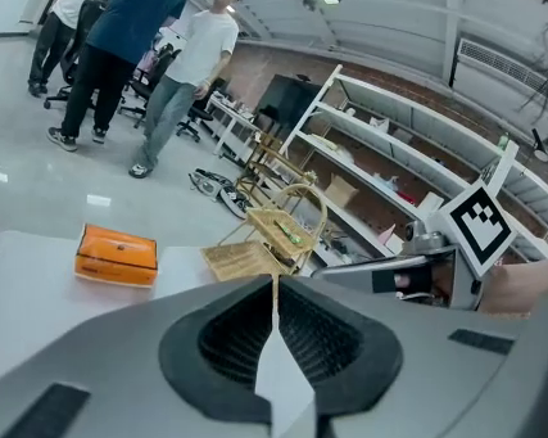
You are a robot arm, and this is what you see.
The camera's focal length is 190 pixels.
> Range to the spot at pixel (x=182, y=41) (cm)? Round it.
Roughly 341 centimeters.
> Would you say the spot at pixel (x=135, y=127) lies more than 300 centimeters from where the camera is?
no
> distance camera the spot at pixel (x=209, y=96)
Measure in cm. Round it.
The spot at pixel (x=209, y=96) sits about 287 centimeters away.
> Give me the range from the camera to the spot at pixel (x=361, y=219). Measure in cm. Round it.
About 224 centimeters from the camera.
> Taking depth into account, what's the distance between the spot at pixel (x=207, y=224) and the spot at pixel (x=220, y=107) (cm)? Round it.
Looks like 254 centimeters.
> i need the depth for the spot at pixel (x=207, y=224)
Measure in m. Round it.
Somewhere near 1.45 meters.
